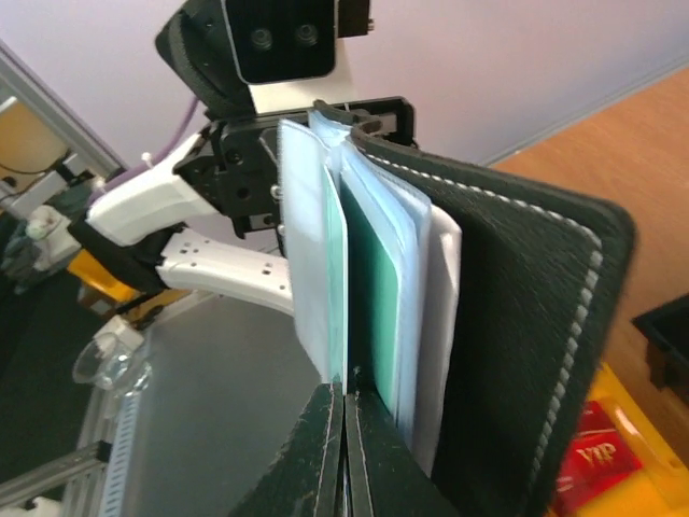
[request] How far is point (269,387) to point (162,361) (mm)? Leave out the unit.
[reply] 258
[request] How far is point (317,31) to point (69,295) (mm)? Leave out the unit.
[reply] 3440
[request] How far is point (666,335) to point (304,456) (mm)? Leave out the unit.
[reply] 431
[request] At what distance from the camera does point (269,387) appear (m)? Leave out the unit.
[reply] 0.608
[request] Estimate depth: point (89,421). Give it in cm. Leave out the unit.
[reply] 73.0
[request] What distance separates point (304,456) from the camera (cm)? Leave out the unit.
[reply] 6.2
